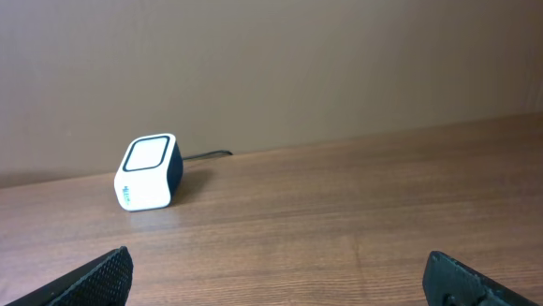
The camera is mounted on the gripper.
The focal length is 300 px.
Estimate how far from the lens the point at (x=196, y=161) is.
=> 64.6 cm or so.
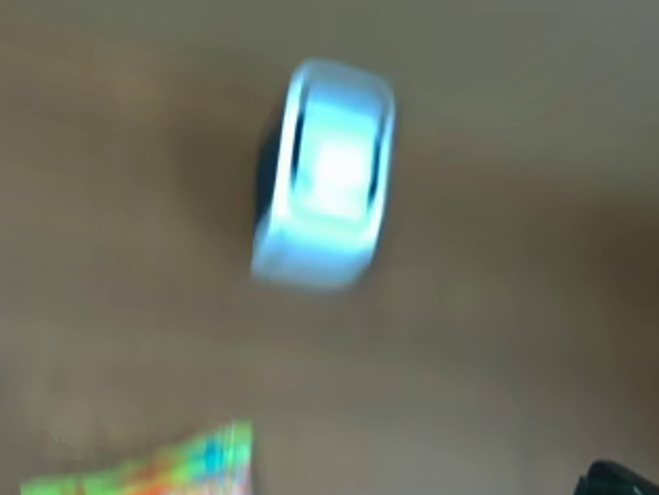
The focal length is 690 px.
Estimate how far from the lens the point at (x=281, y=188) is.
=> 48.7 cm or so.
